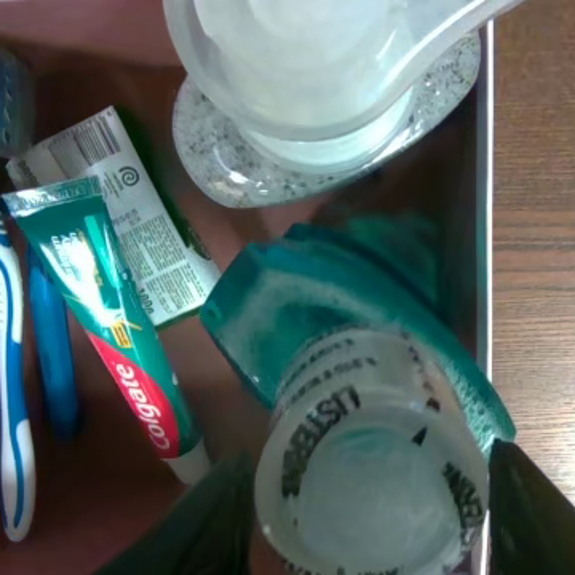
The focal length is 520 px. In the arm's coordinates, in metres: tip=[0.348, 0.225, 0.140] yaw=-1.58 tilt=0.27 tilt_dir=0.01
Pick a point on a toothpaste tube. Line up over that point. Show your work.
Toothpaste tube: pixel (59, 213)
Going straight down, the gripper lands at: (350, 476)
Offset right in the image ~ -0.101 m
Offset up in the image ~ 0.046 m
Image right, in the arm's axes = (cos(yaw), sin(yaw)) = (cos(-1.58), sin(-1.58)) = (-0.009, -1.000)
Image up, in the arm's axes = (-sin(yaw), cos(yaw)) = (1.000, -0.009)
Move = offset right * image right + offset up * image up = -0.101 * (-0.009, -1.000) + 0.046 * (1.000, -0.009) = (0.047, 0.101) m
Target = tip + move = (0.348, 0.225) + (0.047, 0.101) = (0.395, 0.326) m
Length of the move = sqrt(0.047**2 + 0.101**2) = 0.111 m
Lined up already (within 0.02 m)? 0.111 >= 0.02, so no
